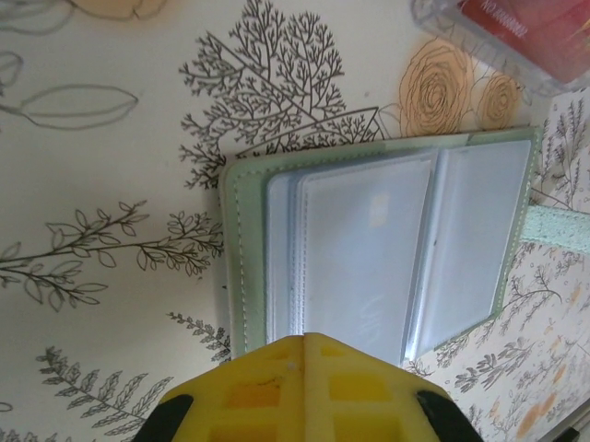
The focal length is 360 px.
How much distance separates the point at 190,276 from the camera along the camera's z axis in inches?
3.82

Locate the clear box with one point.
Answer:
(498,37)

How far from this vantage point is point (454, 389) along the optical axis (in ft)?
0.72

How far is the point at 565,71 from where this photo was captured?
14.6cm

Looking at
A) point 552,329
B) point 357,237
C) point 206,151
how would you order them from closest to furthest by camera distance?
point 206,151 → point 357,237 → point 552,329

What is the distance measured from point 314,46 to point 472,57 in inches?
2.81

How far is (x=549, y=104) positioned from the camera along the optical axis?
17.4 centimetres

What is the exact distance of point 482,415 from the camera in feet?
0.87

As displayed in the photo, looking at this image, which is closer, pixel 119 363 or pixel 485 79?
pixel 119 363

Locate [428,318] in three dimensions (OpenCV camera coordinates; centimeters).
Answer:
(5.7, 4.3, 15.8)

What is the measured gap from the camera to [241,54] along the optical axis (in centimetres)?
8.6

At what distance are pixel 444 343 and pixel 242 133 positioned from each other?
0.15 metres

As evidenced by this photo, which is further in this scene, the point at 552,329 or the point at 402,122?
the point at 552,329

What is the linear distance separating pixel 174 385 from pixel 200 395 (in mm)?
49

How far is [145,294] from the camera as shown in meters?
0.09

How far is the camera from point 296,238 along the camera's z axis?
10.2cm

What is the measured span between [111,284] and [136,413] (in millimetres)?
43

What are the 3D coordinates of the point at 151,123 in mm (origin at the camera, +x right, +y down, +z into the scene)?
(-33, -22, 80)
